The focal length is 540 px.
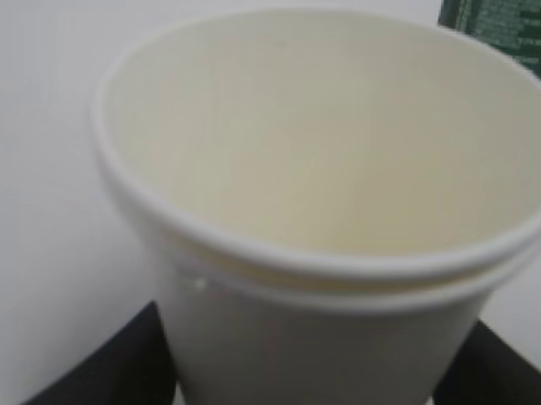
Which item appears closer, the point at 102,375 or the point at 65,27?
the point at 102,375

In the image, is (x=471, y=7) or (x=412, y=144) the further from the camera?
(x=471, y=7)

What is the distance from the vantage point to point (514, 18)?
0.157 metres

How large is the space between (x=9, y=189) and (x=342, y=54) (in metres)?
0.121

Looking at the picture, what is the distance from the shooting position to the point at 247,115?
0.111 m

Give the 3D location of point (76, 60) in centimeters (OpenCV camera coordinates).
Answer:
(-8.7, -6.4, 25.0)

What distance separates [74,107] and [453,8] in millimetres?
146

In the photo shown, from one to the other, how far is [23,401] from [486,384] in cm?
9.5

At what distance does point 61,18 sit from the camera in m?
0.288

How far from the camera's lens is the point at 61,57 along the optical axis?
251 mm

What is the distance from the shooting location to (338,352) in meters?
0.072

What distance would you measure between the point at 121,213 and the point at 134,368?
8.3cm

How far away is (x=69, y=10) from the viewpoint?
297mm

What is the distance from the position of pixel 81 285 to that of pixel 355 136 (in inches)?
3.24

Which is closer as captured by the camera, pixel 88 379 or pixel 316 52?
pixel 88 379

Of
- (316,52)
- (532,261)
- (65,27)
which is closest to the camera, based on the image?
(316,52)

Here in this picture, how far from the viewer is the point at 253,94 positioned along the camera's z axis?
10.9 cm

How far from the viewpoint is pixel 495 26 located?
0.524 ft

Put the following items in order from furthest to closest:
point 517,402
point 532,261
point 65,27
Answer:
point 65,27
point 532,261
point 517,402

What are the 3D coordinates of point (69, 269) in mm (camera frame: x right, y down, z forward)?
(-54, 18, 151)

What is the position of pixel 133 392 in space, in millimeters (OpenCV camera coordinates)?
(-23, 32, 94)

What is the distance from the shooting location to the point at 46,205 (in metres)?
0.171
